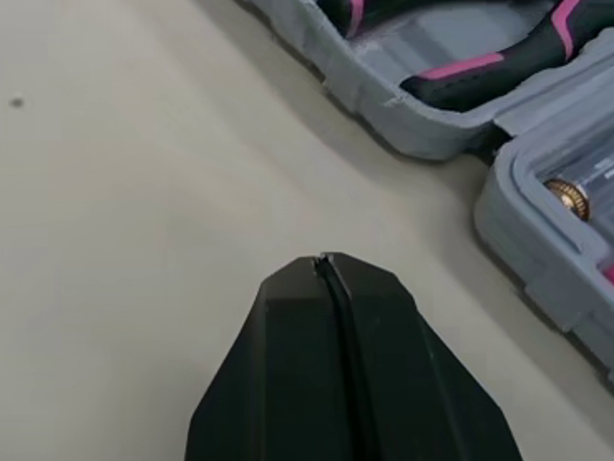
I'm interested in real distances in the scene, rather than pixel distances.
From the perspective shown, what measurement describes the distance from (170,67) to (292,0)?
0.038 metres

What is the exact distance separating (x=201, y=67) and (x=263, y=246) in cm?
5.7

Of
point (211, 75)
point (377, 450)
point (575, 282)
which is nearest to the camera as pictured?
point (377, 450)

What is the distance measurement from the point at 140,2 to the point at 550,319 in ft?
0.449

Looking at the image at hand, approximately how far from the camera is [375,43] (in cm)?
18.6

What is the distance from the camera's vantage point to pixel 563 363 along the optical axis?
0.142m

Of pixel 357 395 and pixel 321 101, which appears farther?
pixel 321 101

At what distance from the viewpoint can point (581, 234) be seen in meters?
0.141

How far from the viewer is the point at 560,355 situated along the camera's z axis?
0.143m

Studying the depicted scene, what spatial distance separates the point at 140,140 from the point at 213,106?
0.070ft

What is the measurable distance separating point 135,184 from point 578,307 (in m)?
0.101

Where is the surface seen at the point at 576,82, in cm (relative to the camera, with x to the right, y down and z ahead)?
(7.5, -4.1, 18.1)

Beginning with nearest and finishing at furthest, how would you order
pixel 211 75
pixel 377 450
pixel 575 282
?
pixel 377 450
pixel 575 282
pixel 211 75

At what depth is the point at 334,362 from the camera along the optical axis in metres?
0.068

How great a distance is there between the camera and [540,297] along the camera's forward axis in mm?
146

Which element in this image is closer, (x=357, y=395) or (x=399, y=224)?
(x=357, y=395)

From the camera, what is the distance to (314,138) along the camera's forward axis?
0.162m

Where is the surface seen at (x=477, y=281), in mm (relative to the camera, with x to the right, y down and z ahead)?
(38, 12, 148)

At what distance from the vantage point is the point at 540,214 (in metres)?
0.145

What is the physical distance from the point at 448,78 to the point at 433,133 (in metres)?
0.020

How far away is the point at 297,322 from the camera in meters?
0.072

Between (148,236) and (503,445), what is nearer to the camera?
(503,445)

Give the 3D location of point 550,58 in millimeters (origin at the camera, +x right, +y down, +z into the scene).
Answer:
(70, -50, 189)
